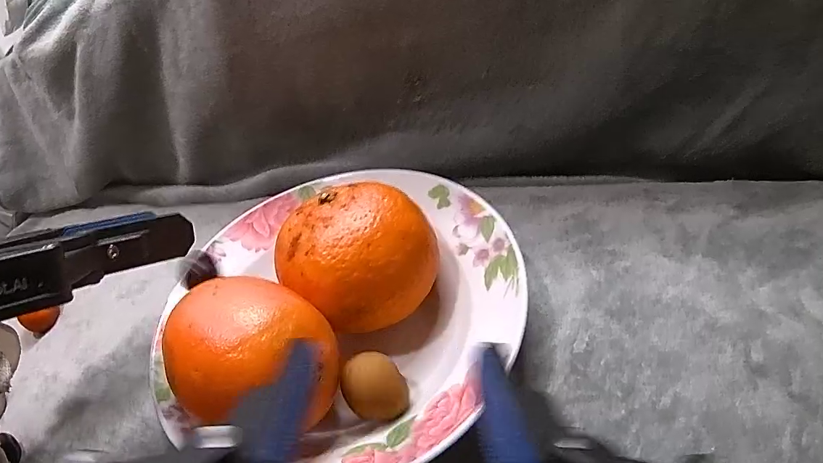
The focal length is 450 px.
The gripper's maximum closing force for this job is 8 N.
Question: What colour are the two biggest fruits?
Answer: Bright orange

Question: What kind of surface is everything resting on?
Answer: Everything rests on a soft, grey, plush fabric surface.

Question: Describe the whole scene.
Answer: A white plate with a floral rim holds two large orange citrus fruits and a small tan-brown round item, with a dark round item near the plate's left edge. It sits on soft grey fabric, with more grey fabric rising behind it. Blurry blue-tipped gripper fingers reach in from the bottom, and a black mechanical arm part is at the left.

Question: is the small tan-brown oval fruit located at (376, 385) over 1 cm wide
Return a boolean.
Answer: True

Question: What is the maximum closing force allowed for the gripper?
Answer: 8 N

